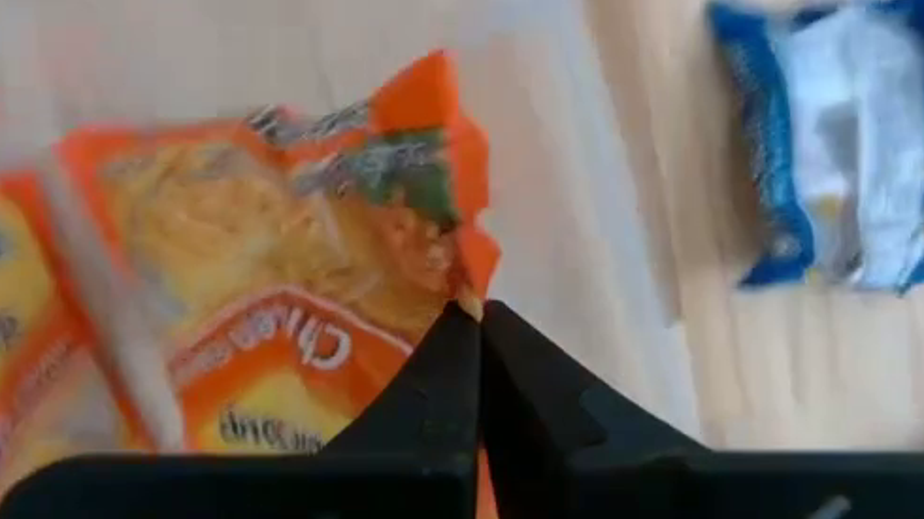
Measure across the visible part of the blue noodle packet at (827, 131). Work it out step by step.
Physical size ~ 12.7 cm
Edges: (827, 4), (827, 280)
Size in pixels = 280 - 4 = 276 px
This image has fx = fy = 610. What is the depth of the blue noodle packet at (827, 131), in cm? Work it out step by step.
Depth = focal length * physical size / size in pixels = 610 * 12.7 / 276 = 28.1 cm
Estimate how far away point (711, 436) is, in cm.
28.0
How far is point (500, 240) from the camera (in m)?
0.247
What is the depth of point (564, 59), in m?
0.258
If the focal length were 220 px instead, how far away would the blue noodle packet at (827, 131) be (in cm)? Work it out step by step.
Depth = focal length * physical size / size in pixels = 220 * 12.7 / 276 = 10.1 cm
